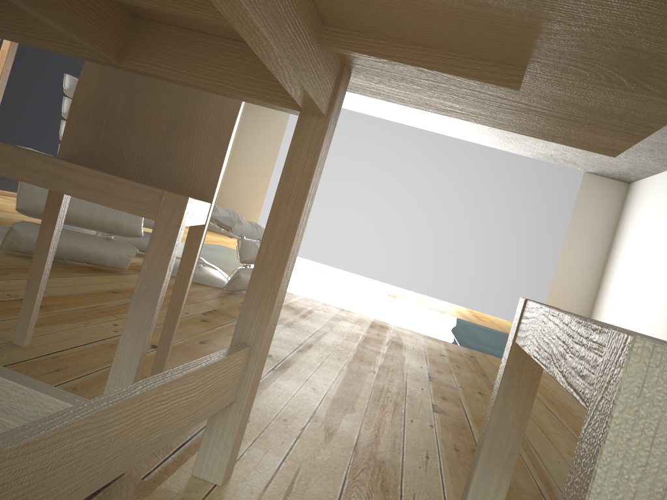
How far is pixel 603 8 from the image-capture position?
0.54 metres

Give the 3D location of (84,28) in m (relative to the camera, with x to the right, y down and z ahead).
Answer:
(-0.40, -0.32, 0.92)

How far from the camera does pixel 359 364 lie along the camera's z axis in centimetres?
223

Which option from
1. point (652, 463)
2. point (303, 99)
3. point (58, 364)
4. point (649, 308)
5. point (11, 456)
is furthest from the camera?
point (649, 308)

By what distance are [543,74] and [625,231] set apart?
8.26m

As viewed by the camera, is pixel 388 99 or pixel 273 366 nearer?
pixel 388 99

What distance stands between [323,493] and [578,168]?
27.6 feet

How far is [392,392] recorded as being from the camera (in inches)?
76.6

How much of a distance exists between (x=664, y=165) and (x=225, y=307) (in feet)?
21.2

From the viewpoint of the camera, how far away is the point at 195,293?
2737mm

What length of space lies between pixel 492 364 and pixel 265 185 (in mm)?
6366

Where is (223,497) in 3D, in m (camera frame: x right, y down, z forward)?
(-0.17, 0.42, 0.91)

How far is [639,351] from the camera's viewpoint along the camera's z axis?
289 mm

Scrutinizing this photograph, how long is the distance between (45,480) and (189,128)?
924 mm

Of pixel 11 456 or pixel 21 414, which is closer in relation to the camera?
pixel 11 456

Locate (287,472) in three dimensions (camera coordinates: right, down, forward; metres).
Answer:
(-0.09, 0.45, 1.07)

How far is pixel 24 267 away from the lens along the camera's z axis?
2181 millimetres

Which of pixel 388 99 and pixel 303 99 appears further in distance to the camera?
pixel 388 99

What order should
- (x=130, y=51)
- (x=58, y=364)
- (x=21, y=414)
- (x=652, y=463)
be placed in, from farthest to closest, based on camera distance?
1. (x=58, y=364)
2. (x=130, y=51)
3. (x=21, y=414)
4. (x=652, y=463)

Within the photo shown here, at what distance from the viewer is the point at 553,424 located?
2.19 m

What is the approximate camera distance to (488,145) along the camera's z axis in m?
8.71

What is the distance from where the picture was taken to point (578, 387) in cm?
36

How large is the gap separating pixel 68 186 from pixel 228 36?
14.2 inches
